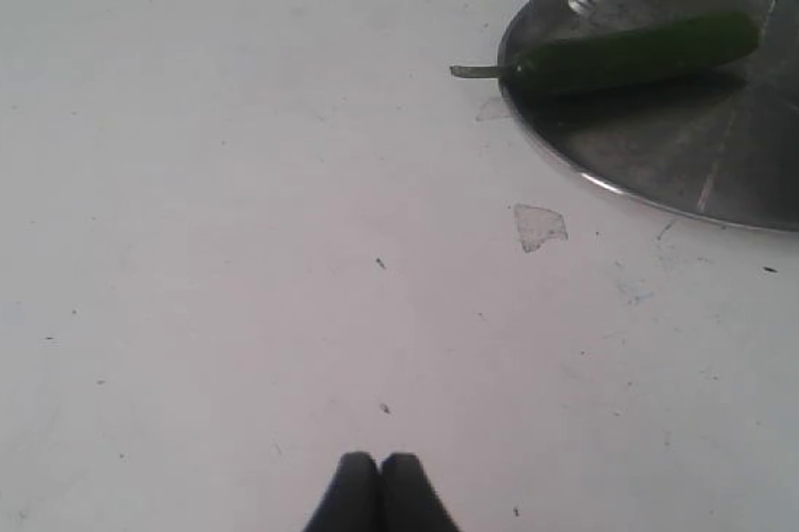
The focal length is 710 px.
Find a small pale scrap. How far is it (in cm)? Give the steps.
Pixel: (541, 226)
Opposite edges: (517, 229), (562, 219)
Apparent size = sqrt((562 - 517)^2 + (229 - 219)^2) = 46 px
True size ≈ 2.0 cm
Distance from the camera = focal length * true size / apparent size = 710 * 2.0 / 46 = 30.9 cm
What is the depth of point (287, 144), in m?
0.368
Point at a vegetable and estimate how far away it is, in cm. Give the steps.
Pixel: (627, 54)
Opposite edges: (500, 80), (760, 33)
Apparent size = sqrt((760 - 500)^2 + (80 - 33)^2) = 264 px
True size ≈ 12.7 cm
Distance from the camera = focal length * true size / apparent size = 710 * 12.7 / 264 = 34.2 cm
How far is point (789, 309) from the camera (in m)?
0.260
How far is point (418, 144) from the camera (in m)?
0.357
